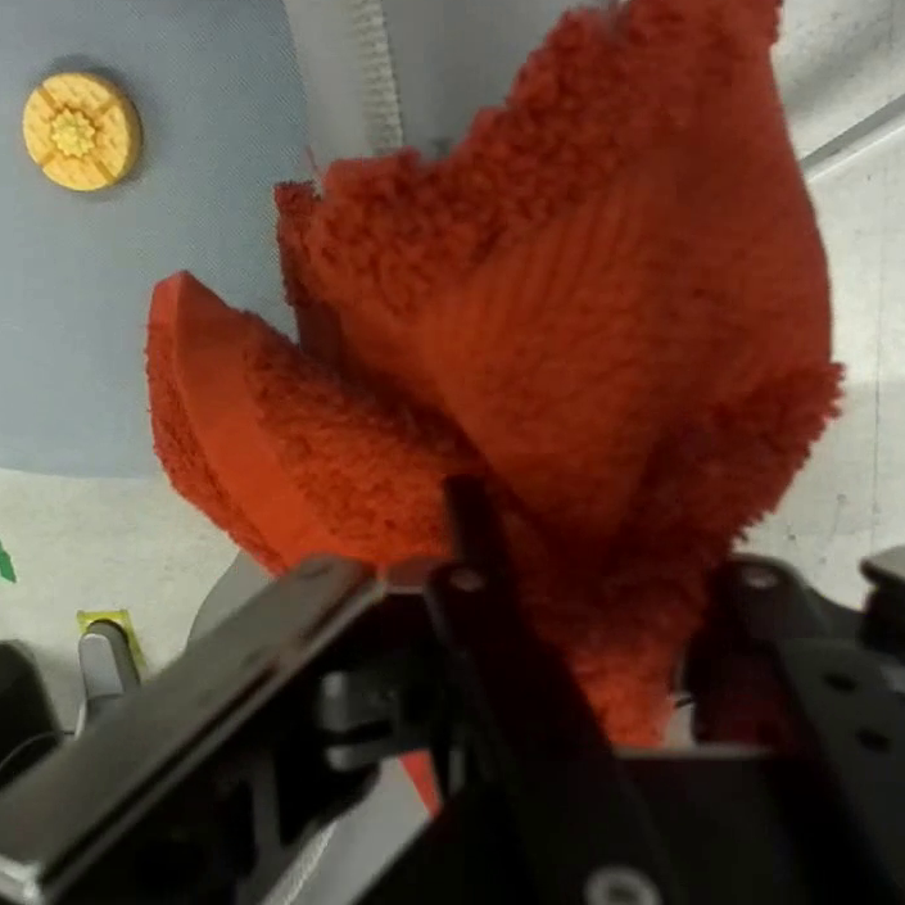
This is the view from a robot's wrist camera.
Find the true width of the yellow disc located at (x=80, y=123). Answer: 7.7 cm
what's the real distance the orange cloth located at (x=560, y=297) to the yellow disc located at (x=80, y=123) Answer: Just about 54.9 cm.
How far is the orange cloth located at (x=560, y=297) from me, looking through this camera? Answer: The depth is 15.0 cm.
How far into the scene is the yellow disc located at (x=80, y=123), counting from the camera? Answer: Looks like 61.1 cm.
